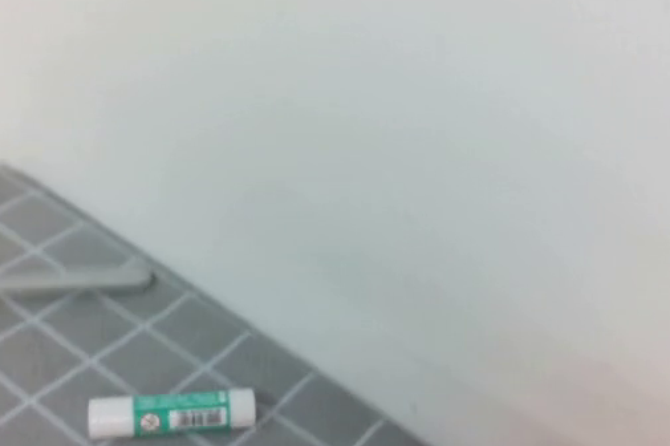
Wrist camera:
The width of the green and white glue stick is 18 millimetres.
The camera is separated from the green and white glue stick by 398 millimetres.
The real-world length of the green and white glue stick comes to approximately 83 millimetres.
